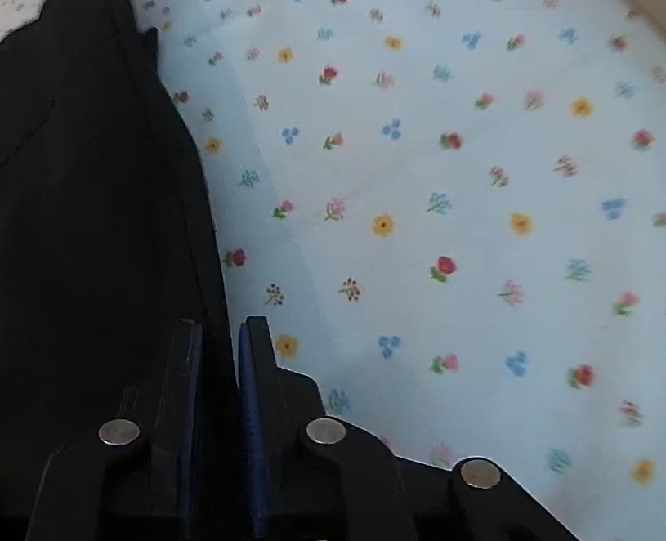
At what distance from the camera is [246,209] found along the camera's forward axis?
168 mm

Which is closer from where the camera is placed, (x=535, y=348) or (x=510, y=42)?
(x=535, y=348)

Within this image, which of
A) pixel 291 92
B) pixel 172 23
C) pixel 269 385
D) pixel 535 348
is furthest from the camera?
pixel 172 23

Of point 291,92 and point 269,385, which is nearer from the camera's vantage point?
point 269,385

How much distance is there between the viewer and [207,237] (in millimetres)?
160

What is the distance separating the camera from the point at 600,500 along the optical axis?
115 mm

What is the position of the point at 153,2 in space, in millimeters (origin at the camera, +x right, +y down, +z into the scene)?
(-91, -143, 228)

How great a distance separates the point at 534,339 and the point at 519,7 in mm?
128

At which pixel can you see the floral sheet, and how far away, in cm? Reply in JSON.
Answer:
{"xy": [454, 176], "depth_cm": 15.4}

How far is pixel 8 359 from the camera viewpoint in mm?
151

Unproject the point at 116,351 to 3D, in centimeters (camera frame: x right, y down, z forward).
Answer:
(-6.9, 2.8, 15.2)

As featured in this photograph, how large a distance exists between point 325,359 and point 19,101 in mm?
193

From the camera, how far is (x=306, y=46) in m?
0.182

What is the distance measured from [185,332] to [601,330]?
4.41 inches

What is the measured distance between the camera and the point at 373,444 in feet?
0.270

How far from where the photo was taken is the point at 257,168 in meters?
0.171

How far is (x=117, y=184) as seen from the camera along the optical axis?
0.562 feet

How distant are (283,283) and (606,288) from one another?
9.9 cm
